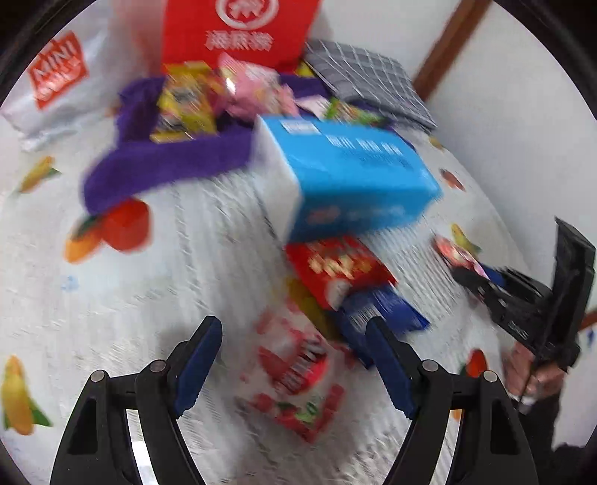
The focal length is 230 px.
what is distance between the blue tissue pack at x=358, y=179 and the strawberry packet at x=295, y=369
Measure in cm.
My estimate is 12 cm.
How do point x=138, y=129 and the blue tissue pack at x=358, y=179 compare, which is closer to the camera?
The blue tissue pack at x=358, y=179 is closer to the camera.
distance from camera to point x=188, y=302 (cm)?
13 cm from the camera.
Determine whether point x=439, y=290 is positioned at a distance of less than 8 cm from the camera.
Nope
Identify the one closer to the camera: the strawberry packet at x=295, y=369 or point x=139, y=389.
Point x=139, y=389 is in front.
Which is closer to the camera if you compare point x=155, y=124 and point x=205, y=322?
The closer one is point x=205, y=322.
